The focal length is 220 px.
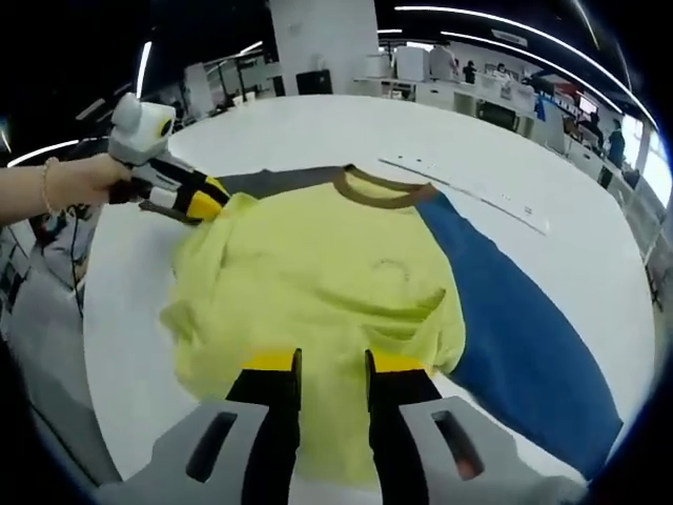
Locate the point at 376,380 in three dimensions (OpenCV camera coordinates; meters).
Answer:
(0.018, 0.052, 0.078)

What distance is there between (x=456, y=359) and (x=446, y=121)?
662 millimetres

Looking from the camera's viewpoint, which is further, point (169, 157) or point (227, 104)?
point (227, 104)

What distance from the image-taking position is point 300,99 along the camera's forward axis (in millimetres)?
945

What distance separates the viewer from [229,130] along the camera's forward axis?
67.1 centimetres

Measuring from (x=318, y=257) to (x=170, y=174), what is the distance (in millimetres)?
219

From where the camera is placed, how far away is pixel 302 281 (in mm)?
191

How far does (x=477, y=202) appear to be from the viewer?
0.822ft

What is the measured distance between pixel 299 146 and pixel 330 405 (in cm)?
44.5

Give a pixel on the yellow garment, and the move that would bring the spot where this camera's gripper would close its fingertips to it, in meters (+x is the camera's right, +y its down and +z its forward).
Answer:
(315, 274), offset (-0.026, -0.036, 0.067)

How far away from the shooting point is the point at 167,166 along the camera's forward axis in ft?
0.694

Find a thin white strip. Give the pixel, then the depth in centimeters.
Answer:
(473, 195), 26.2 centimeters

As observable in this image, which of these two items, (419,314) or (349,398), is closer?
(349,398)

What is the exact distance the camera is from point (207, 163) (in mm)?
454

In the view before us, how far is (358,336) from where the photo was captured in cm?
14.6

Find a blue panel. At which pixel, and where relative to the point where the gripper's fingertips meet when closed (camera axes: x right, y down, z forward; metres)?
(505, 305), offset (0.140, -0.008, 0.021)

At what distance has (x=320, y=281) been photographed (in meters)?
0.189

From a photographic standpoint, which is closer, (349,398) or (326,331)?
(349,398)

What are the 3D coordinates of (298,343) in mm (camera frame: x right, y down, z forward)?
(-25, 65, 149)

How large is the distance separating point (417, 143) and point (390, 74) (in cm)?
226.3
